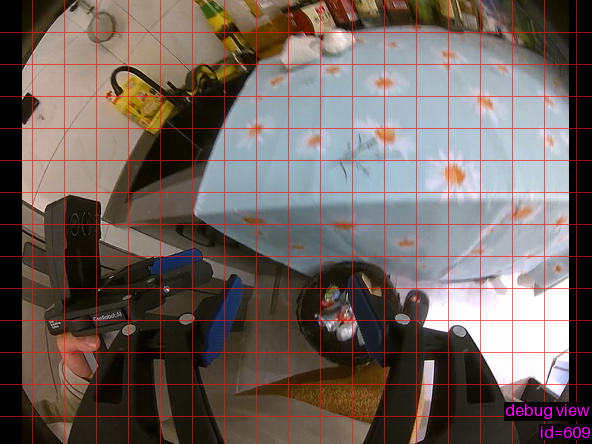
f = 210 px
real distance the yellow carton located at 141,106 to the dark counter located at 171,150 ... 21 centimeters.
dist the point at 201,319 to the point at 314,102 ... 27 centimeters.
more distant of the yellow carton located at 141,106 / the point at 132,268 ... The yellow carton located at 141,106.
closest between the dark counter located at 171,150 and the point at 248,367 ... The dark counter located at 171,150.
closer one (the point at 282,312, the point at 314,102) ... The point at 314,102.
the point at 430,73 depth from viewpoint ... 18 centimeters.
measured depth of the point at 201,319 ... 8 centimeters.
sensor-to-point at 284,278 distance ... 111 centimeters.
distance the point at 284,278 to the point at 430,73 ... 108 centimeters.
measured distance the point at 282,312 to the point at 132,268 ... 98 centimeters.
